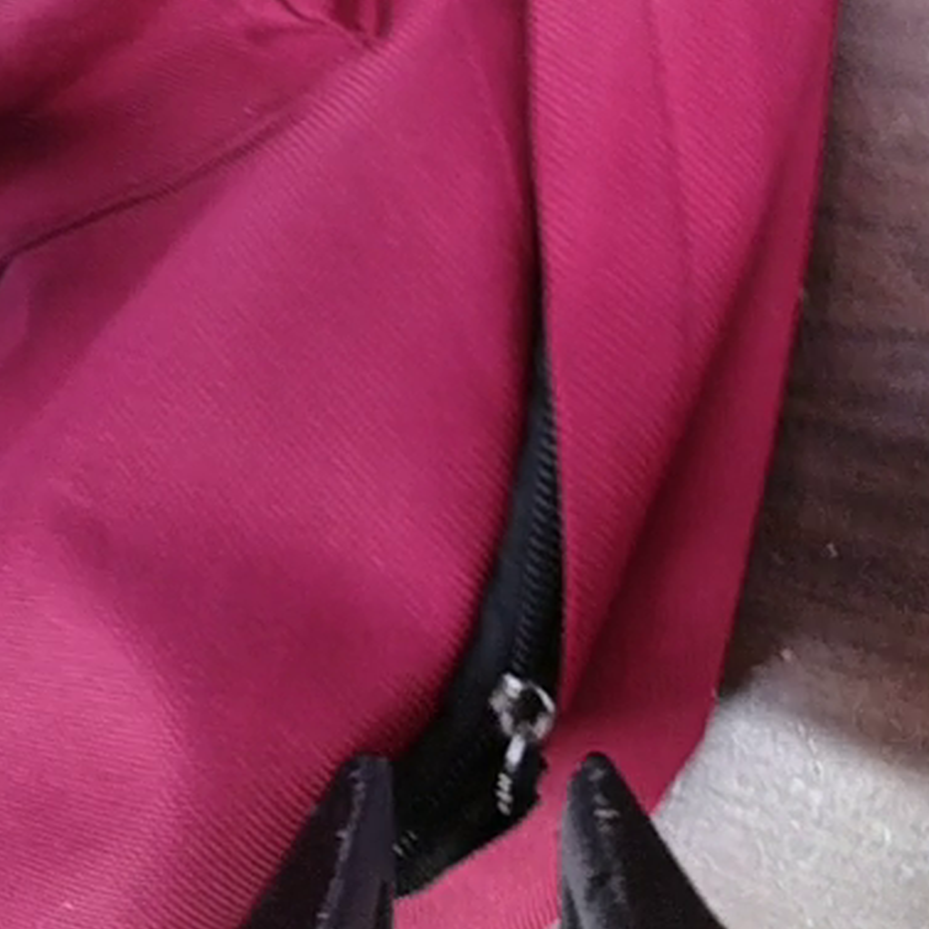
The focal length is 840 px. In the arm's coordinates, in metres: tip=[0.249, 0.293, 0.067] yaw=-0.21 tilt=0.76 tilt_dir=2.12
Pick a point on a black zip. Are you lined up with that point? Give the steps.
Black zip: pixel (466, 779)
Going straight down, the gripper lands at: (474, 789)
Offset right in the image ~ 0.001 m
Offset up in the image ~ 0.002 m
Image right, in the arm's axes = (cos(yaw), sin(yaw)) = (cos(-0.21), sin(-0.21)) = (0.978, -0.208)
Image up, in the arm's axes = (-sin(yaw), cos(yaw)) = (0.208, 0.978)
Move = offset right * image right + offset up * image up = 0.001 * (0.978, -0.208) + 0.002 * (0.208, 0.978) = (0.001, 0.002) m
Goal = tip + move = (0.249, 0.293) + (0.001, 0.002) = (0.250, 0.295) m
Length of the move = sqrt(0.001**2 + 0.002**2) = 0.002 m
Lined up (within 0.02 m)? 0.002 < 0.02, so yes
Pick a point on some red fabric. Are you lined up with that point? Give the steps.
Red fabric: pixel (62, 193)
Going straight down, the gripper lands at: (474, 789)
Offset right in the image ~ -0.105 m
Offset up in the image ~ 0.095 m
Image right, in the arm's axes = (cos(yaw), sin(yaw)) = (cos(-0.21), sin(-0.21)) = (0.978, -0.208)
Image up, in the arm's axes = (-sin(yaw), cos(yaw)) = (0.208, 0.978)
Move = offset right * image right + offset up * image up = -0.105 * (0.978, -0.208) + 0.095 * (0.208, 0.978) = (-0.083, 0.115) m
Goal = tip + move = (0.249, 0.293) + (-0.083, 0.115) = (0.166, 0.408) m
Length of the move = sqrt((-0.083)**2 + 0.115**2) = 0.142 m
Lined up (within 0.02 m)? 0.142 >= 0.02, so no
